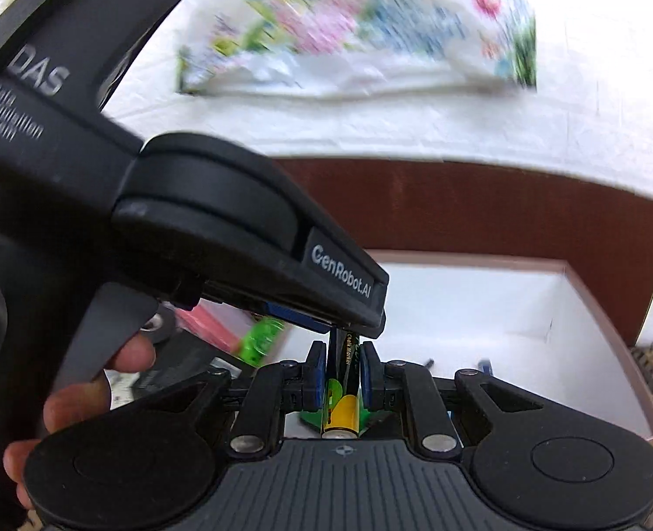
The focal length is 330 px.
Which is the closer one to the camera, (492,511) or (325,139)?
(492,511)

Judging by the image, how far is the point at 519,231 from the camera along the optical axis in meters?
0.33

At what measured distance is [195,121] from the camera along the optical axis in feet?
1.34

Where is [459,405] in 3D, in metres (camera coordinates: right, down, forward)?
(0.036, 0.038, 0.079)

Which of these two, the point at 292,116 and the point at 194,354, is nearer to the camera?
the point at 194,354

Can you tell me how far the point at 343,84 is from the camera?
33.0 centimetres

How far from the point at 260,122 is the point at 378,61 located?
170 millimetres

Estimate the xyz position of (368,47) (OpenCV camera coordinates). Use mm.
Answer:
(43, -239, 299)

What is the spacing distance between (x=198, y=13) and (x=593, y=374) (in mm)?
594

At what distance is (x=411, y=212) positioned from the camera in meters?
0.36

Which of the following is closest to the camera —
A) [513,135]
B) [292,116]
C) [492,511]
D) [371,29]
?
[492,511]

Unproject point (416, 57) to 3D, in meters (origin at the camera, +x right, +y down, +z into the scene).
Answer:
(0.094, -0.228, 0.295)

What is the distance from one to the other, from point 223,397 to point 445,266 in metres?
0.33

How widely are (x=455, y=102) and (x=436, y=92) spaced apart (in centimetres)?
2.5

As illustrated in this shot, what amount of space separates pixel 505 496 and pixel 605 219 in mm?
412

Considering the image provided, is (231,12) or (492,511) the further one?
(231,12)

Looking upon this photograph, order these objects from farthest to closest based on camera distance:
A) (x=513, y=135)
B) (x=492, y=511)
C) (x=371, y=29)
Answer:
(x=513, y=135) → (x=371, y=29) → (x=492, y=511)

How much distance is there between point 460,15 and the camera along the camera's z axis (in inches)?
9.25

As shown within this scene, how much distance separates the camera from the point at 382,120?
14.11 inches

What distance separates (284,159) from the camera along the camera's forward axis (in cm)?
38.1

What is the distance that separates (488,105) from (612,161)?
0.19 metres

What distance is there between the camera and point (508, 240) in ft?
1.11

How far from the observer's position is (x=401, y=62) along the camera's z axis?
303mm
